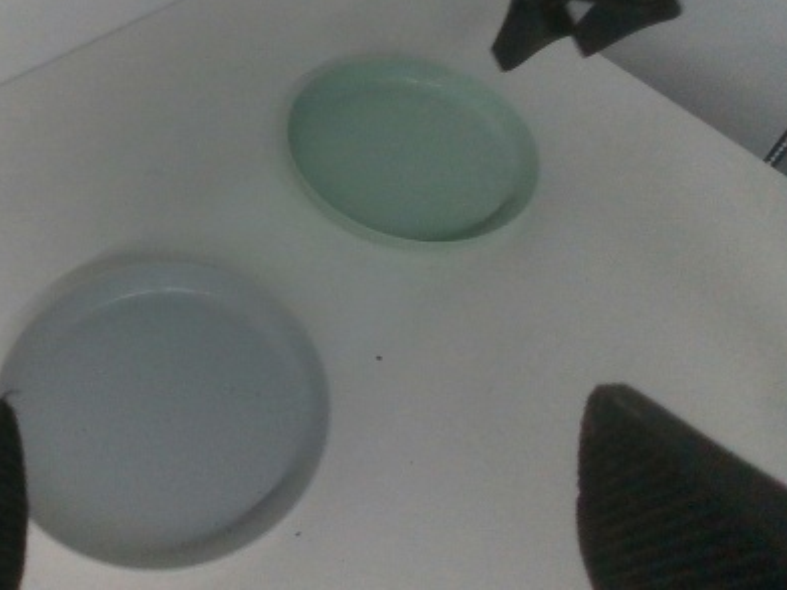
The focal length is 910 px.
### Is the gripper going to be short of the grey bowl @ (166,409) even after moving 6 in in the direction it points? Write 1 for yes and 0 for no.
1

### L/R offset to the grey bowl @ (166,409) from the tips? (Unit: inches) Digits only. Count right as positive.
-2.5

